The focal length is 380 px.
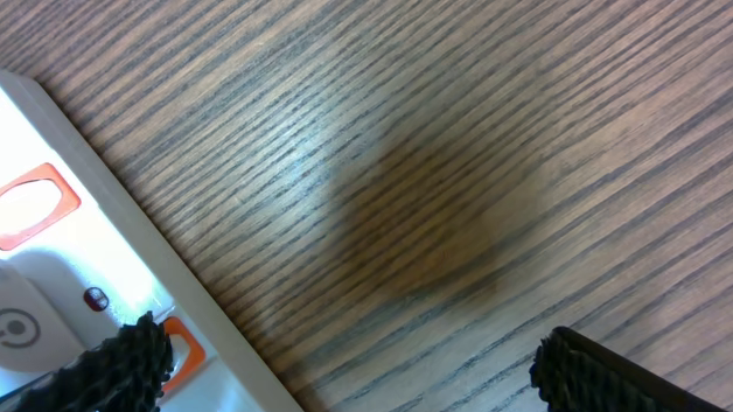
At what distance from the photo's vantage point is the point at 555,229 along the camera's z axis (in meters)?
0.119

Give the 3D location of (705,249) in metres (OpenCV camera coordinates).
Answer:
(0.106, 0.013, 0.118)

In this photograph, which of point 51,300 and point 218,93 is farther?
point 218,93

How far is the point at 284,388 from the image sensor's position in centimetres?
12.3

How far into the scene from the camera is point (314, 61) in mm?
117

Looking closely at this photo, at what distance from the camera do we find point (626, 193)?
11.7 centimetres

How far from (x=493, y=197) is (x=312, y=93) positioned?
0.065 metres

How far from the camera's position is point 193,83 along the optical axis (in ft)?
0.388

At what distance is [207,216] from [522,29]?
4.47 inches

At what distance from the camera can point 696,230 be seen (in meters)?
0.118

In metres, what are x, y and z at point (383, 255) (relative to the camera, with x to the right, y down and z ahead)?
(0.005, 0.016, 0.121)

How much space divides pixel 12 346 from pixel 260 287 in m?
0.060

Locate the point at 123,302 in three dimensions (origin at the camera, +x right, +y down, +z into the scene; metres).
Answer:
(-0.067, 0.026, 0.102)

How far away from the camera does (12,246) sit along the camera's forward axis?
97mm

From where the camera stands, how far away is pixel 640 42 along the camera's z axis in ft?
0.372

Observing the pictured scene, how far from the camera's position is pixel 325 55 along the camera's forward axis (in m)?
0.116

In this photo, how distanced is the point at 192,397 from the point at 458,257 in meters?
0.087

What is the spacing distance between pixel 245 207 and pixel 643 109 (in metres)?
0.126

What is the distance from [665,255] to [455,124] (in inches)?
3.06
